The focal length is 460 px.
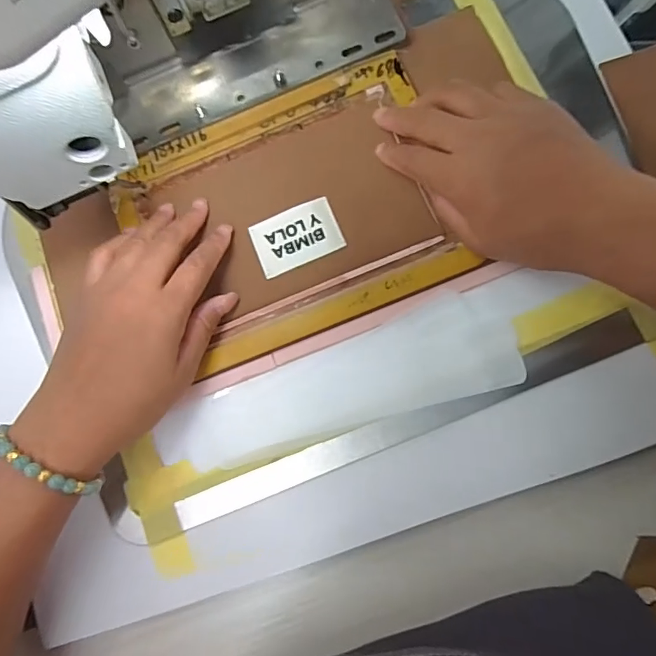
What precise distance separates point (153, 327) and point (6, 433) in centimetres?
9.5

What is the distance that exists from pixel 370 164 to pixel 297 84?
0.078 metres

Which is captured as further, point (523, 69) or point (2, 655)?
point (523, 69)

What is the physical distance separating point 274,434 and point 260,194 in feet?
0.552

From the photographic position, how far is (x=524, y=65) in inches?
12.78

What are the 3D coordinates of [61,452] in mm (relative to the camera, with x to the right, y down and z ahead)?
(-141, 66, 245)

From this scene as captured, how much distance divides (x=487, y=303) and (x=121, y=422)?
23.2cm

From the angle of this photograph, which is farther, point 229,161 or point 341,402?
point 229,161

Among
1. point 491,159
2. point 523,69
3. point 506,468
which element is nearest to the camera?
point 491,159

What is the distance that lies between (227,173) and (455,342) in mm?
201

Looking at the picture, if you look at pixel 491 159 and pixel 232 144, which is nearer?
pixel 491 159

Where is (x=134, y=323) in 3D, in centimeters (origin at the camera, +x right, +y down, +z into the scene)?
(-10.7, -0.3, 25.7)

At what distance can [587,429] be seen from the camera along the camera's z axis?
28.6 cm

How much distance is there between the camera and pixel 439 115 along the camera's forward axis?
0.281 m

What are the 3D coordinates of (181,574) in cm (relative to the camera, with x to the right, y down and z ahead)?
(-9.2, 15.6, 29.2)

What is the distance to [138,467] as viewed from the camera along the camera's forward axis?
12.06 inches

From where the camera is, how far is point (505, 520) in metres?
0.288

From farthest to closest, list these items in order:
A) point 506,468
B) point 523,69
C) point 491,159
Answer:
point 523,69, point 506,468, point 491,159

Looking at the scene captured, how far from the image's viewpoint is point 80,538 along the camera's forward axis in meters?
0.312

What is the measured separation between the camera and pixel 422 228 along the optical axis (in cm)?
30.9

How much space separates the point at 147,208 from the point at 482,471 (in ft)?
0.957

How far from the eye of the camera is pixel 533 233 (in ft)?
0.810

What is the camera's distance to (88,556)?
0.308 metres
